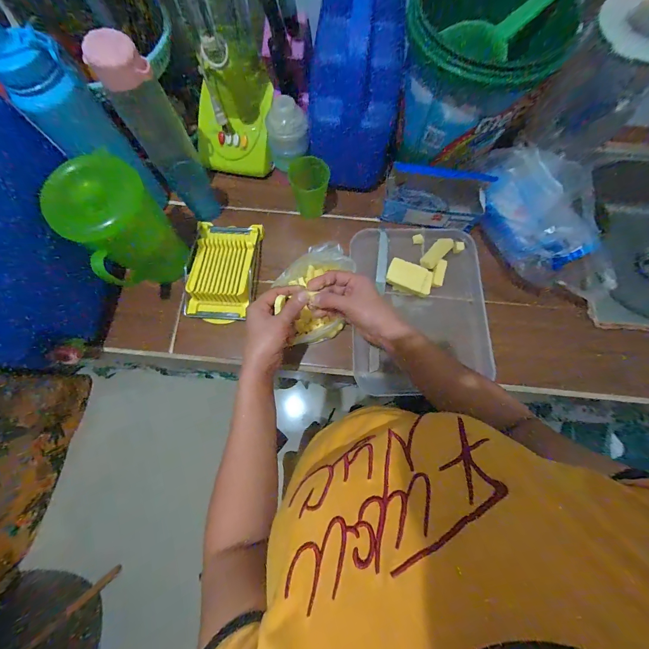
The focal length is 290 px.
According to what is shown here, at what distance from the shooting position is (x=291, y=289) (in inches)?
16.16

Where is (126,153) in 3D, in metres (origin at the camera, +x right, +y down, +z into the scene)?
(-0.321, -0.277, 0.475)

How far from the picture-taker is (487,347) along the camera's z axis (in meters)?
0.504

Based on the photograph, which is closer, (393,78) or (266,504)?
(266,504)

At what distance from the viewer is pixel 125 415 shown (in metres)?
0.570

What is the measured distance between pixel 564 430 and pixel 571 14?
0.659 metres

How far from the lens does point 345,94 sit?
49.4 centimetres

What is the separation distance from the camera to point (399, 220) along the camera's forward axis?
566 mm

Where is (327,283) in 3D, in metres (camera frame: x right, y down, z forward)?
(0.005, -0.058, 0.411)

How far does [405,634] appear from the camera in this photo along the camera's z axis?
166 mm

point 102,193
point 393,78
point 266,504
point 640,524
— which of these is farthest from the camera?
point 393,78

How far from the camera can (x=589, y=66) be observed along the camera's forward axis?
0.444 meters

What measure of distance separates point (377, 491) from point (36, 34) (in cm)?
60.3

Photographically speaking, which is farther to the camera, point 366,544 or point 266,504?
point 266,504

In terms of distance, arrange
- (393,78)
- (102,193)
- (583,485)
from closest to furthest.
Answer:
(583,485) < (102,193) < (393,78)

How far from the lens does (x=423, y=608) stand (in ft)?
0.567

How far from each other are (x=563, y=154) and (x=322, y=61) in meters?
0.438

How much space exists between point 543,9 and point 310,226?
447 mm

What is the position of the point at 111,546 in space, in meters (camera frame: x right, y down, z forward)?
(-0.362, 0.377, 0.499)

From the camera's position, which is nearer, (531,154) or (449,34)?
(449,34)

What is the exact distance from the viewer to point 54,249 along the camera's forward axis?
439 mm

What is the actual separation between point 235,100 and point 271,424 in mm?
559

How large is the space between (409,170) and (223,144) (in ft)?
1.159
